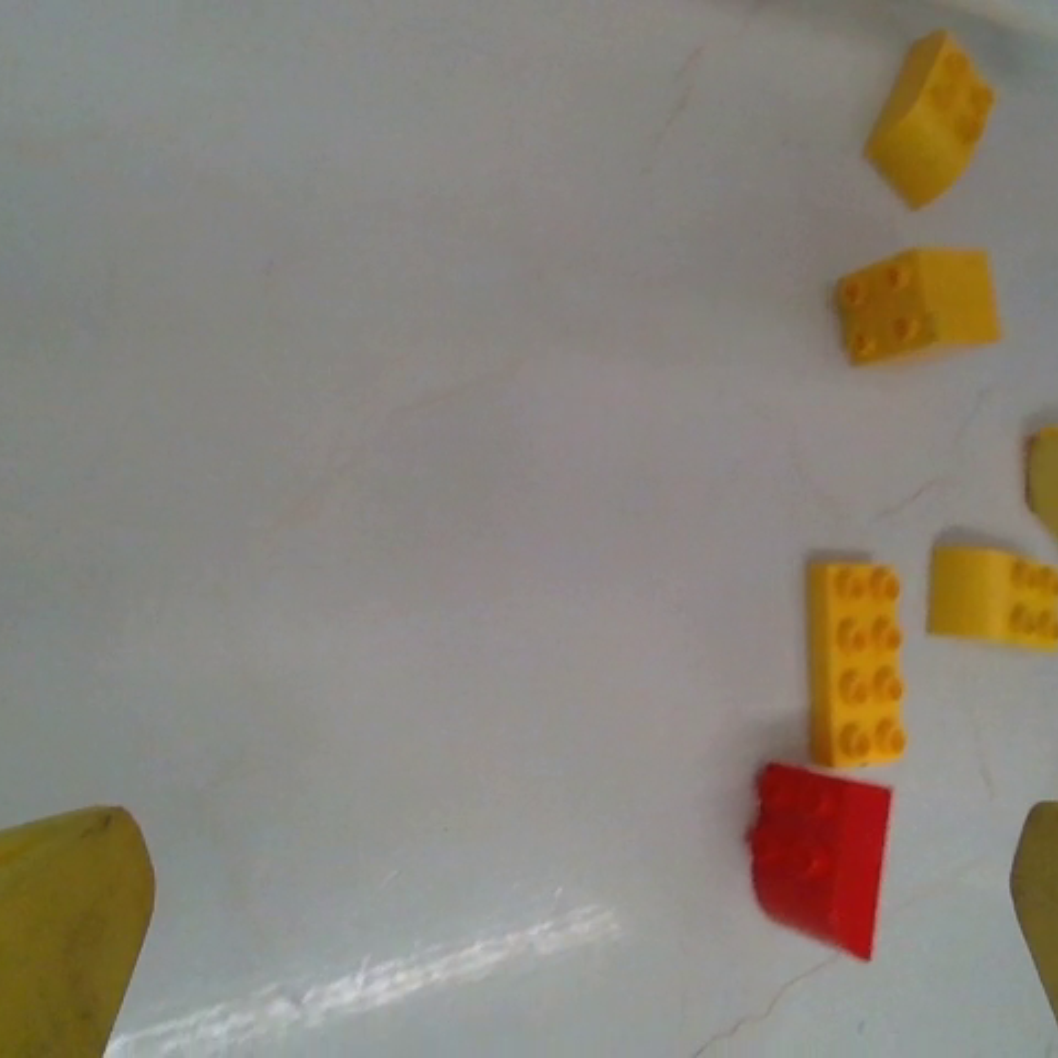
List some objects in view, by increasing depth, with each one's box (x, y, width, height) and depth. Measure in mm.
1. red toy brick: [749, 763, 141, 196], 237 mm
2. yellow toy brick: [807, 562, 99, 205], 273 mm
3. yellow toy brick: [835, 249, 166, 117], 274 mm
4. yellow toy brick: [866, 31, 130, 178], 304 mm

